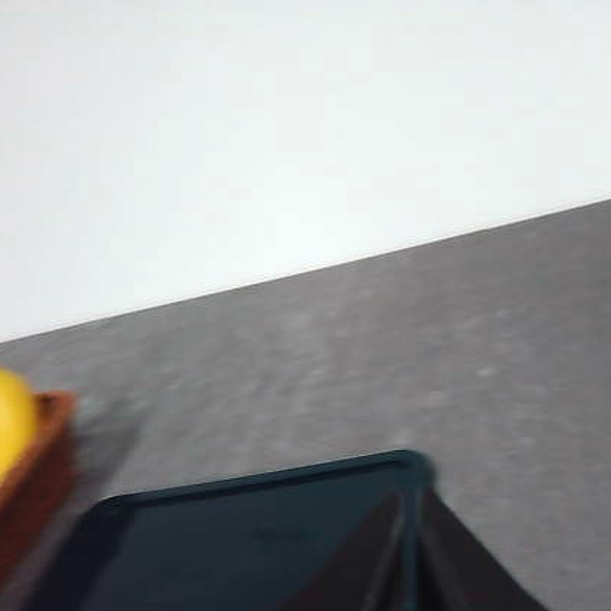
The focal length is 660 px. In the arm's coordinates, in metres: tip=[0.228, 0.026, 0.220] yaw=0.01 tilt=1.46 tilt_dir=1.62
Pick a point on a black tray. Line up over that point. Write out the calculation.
Black tray: pixel (219, 568)
Going straight down, the gripper lands: below the picture
Offset right in the picture ~ -0.183 m
Offset up in the picture ~ 0.207 m
Picture right, in the arm's axes = (cos(yaw), sin(yaw)) = (cos(0.01), sin(0.01)) = (1.000, 0.010)
Picture up, in the arm's axes = (-sin(yaw), cos(yaw)) = (-0.010, 1.000)
Move = offset right * picture right + offset up * picture up = -0.183 * (1.000, 0.010) + 0.207 * (-0.010, 1.000) = (-0.185, 0.205) m
New position = tip + move = (0.228, 0.026) + (-0.185, 0.205) = (0.043, 0.231) m
Distance to move = sqrt((-0.185)**2 + 0.205**2) = 0.276 m
Lined up already (within 0.02 m)? 0.276 >= 0.02, so no
